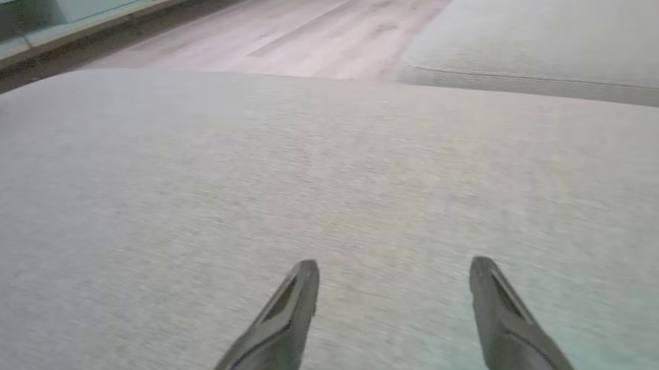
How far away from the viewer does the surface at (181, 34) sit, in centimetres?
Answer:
About 222.8 cm
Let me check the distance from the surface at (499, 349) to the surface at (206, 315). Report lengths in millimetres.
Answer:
About 113 mm
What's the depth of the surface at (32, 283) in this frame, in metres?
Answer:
About 0.182 m
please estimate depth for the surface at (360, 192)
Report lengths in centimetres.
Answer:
About 19.2 cm
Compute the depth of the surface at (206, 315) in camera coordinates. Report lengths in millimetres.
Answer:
About 147 mm
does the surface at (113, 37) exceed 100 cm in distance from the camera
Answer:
Yep
